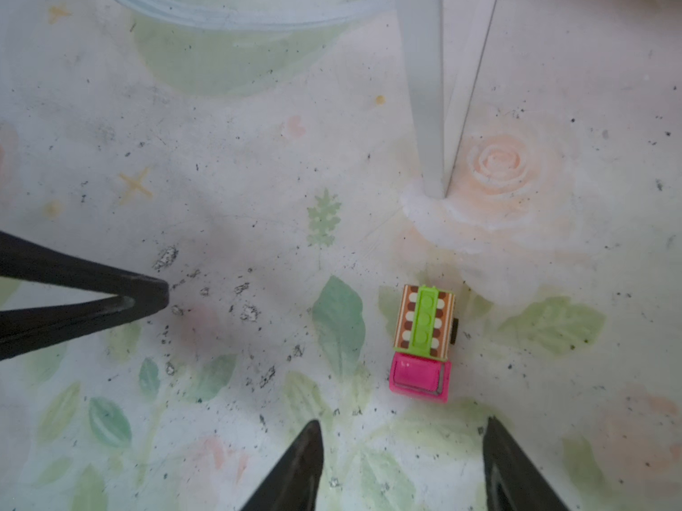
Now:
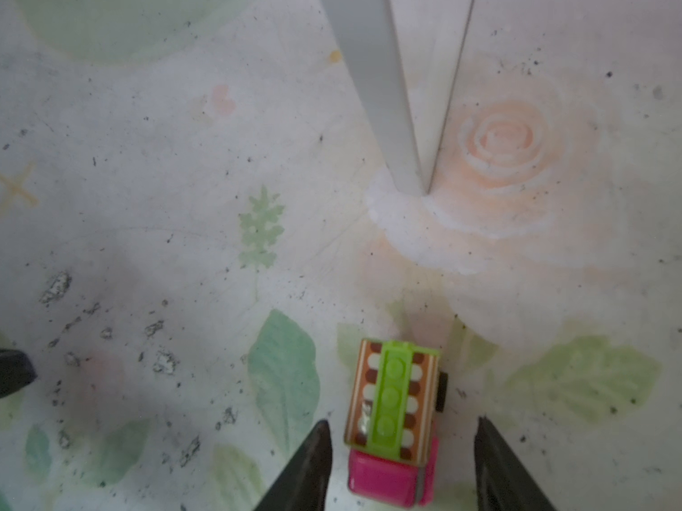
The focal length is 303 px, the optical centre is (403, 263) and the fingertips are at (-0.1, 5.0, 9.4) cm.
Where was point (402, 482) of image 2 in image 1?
[430, 373]
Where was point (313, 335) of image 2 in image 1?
[361, 294]
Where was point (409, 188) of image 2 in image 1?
[434, 192]
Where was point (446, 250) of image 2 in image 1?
[457, 236]
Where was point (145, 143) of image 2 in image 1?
[236, 155]
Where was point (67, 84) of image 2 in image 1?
[177, 110]
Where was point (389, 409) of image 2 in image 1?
[423, 326]
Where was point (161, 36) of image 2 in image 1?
[250, 79]
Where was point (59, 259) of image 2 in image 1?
[168, 237]
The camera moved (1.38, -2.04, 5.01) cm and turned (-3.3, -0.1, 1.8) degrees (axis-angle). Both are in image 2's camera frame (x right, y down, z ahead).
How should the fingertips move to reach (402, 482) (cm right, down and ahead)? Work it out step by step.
In image 1: (430, 373)
Lens distortion: small
Corrected for the turn = (430, 373) rotated by (3.3, 0.1, -1.8) degrees = (433, 353)
Shift in y = 353 − 482 = -129 px
Pixels from centre = 353 − 263 = 90 px
Depth = (focal length × move down − pixels from centre × move ahead) ÷ shift = (303 × (-2.04) − 90 × 5.01) ÷ (-129) = (-618.12 − 450.9) ÷ (-129) = -1069.02 ÷ (-129) = 8.3 cm
Right of the camera ≈ 0.0 cm
Down from the camera ≈ 5.6 cm
Offset = (right, down, depth) − fingertips = (0.0, 5.6, 8.3) − (-0.1, 5.0, 9.4) = (0.1, 0.6, -1.1) cm
Between the fingers? yes
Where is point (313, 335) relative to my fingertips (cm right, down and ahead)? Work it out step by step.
In image 1: (361, 294)
Lens distortion: small
Corrected for the turn = (361, 294) rotated by (3.3, 0.1, -1.8) degrees = (362, 278)
Shift in y = 278 − 335 = -57 px
Pixels from centre = 278 − 263 = 15 px
Depth = (focal length × move down − pixels from centre × move ahead) ÷ shift = (303 × (-2.04) − 15 × 5.01) ÷ (-57) = (-618.12 − 75.15) ÷ (-57) = -693.27 ÷ (-57) = 12.2 cm
Right of the camera ≈ -3.6 cm
Down from the camera ≈ 2.7 cm
Offset = (right, down, depth) − fingertips = (-3.6, 2.7, 12.2) − (-0.1, 5.0, 9.4) = (-3.5, -2.3, 2.8) cm
Between the fingers? no
